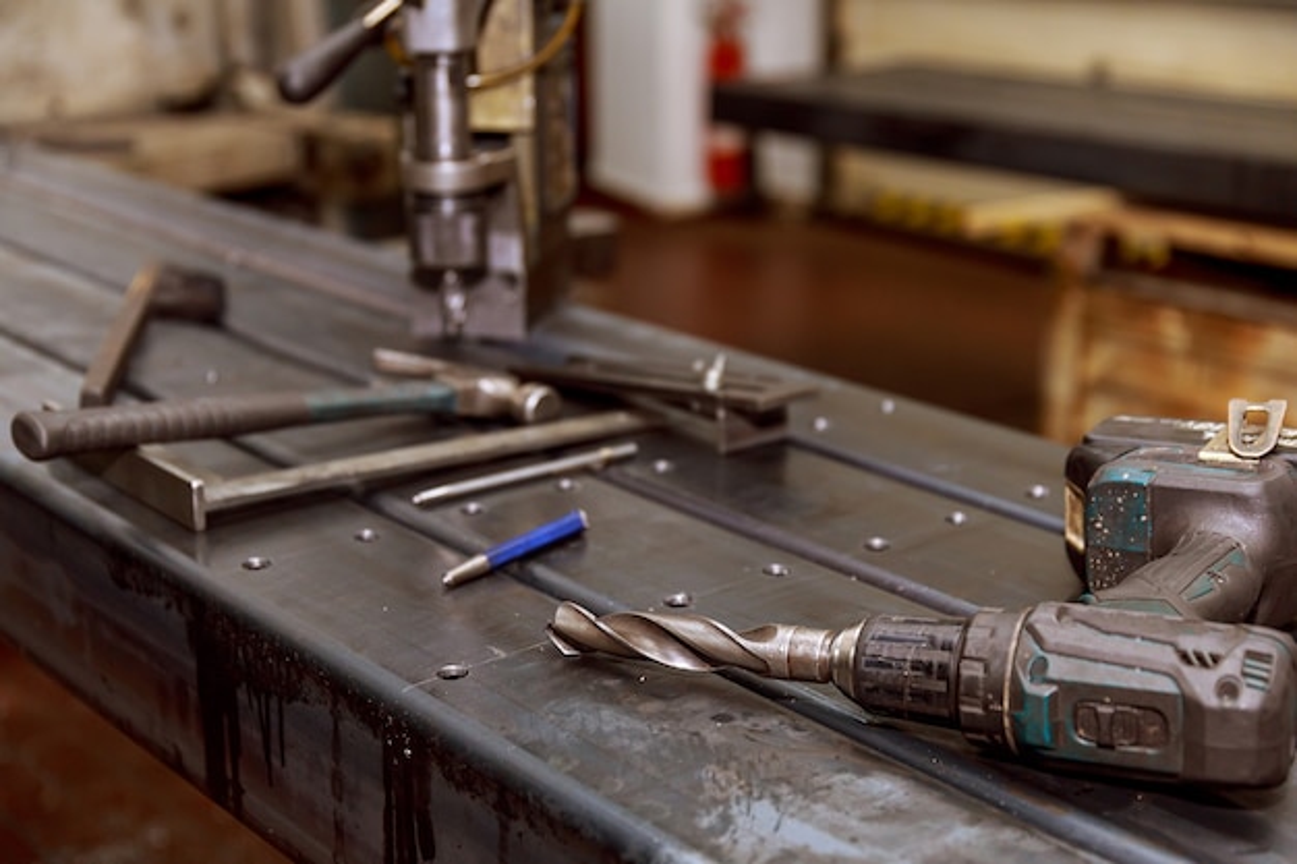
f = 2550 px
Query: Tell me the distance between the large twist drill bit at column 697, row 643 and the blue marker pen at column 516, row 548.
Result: They're about 0.17 m apart.
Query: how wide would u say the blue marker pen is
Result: Approximately 0.01 m.
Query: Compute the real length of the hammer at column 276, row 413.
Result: Somewhere around 0.30 m.
